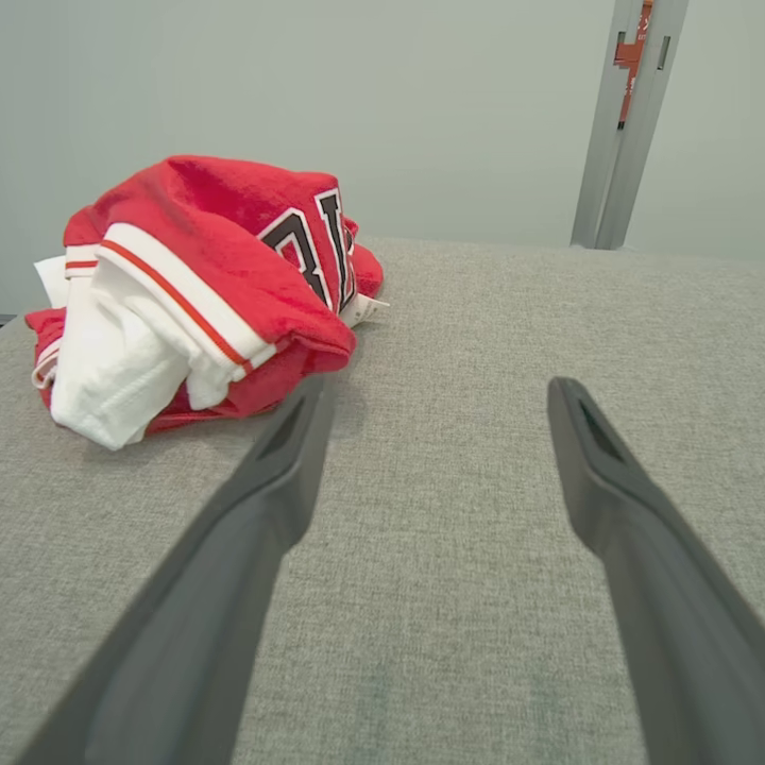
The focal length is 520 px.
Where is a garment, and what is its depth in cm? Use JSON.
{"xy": [219, 272], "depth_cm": 20.1}
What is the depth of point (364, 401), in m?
0.250
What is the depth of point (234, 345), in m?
0.191
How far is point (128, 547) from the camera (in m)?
0.191
